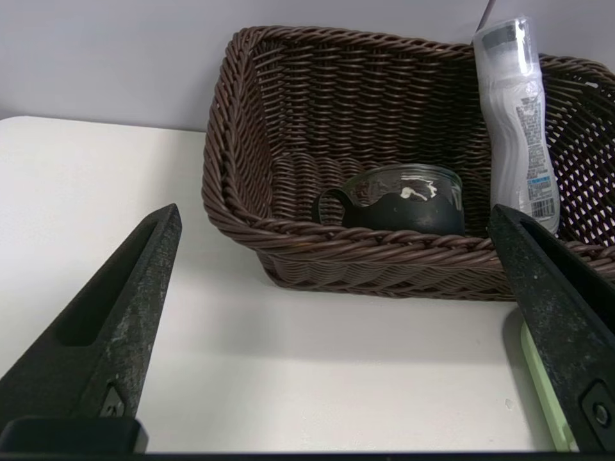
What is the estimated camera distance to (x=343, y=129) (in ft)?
1.141

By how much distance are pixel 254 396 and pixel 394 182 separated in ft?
0.483

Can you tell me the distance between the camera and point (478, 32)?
0.290m

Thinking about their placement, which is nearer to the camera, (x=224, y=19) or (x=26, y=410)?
(x=26, y=410)

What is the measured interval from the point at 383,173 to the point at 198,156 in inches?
7.27

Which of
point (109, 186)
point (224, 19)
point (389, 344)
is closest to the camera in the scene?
point (389, 344)

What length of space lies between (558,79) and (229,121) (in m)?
0.262

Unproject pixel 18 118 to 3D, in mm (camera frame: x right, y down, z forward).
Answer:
(-260, -101, 361)

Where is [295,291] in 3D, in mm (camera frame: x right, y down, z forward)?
(-8, 42, 286)

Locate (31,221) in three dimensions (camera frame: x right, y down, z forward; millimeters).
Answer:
(-202, -6, 295)

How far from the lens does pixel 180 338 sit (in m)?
0.255

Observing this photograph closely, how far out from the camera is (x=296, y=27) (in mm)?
304

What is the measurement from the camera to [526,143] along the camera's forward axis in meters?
0.277

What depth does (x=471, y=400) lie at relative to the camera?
9.92 inches

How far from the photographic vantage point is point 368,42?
302 mm

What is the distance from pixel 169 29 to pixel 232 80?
9.5cm

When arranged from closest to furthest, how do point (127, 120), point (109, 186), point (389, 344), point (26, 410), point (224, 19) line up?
point (26, 410)
point (389, 344)
point (224, 19)
point (109, 186)
point (127, 120)

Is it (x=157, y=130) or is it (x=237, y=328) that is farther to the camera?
(x=157, y=130)

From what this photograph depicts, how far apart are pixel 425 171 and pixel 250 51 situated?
0.147 metres

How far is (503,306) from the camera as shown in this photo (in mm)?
297

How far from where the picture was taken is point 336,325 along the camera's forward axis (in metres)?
0.273

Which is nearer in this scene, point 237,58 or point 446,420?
point 446,420
